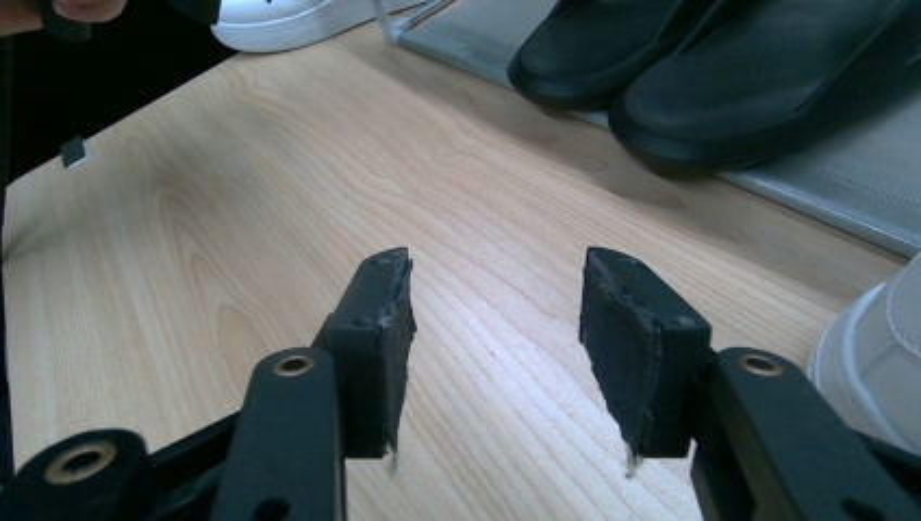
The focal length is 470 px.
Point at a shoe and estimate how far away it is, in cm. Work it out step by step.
Position in the image: (263, 27)
Edge pixels: (211, 26), (352, 26)
Apparent span = 352 - 211 = 141 px
Physical span ≈ 14.2 cm
Distance from the camera = focal length × physical span / apparent span = 470 × 14.2 / 141 = 47.3 cm
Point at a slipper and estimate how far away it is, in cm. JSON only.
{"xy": [785, 68], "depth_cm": 24.3}
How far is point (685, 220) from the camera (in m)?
0.242
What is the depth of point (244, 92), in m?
0.446
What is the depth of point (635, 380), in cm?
8.0
